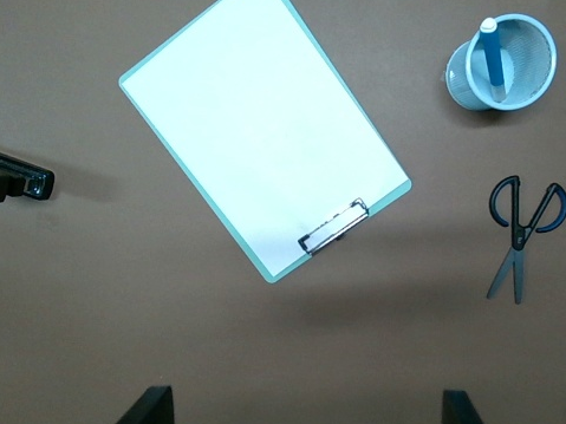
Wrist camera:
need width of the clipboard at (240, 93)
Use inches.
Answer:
Roughly 8.6 in.
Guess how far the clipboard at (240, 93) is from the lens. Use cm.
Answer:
54.5 cm, roughly.
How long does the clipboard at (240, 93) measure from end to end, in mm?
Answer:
My estimate is 306 mm.
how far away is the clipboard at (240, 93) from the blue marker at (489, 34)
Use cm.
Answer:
About 28.6 cm apart.
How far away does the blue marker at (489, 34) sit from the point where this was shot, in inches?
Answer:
The depth is 16.8 in.
